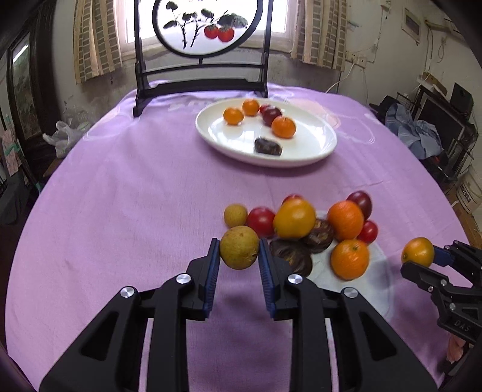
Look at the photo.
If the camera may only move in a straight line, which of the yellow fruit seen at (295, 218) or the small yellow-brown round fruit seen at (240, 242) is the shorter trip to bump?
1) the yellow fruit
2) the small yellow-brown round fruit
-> 2)
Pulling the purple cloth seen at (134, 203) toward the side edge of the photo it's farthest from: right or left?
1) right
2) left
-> 1)
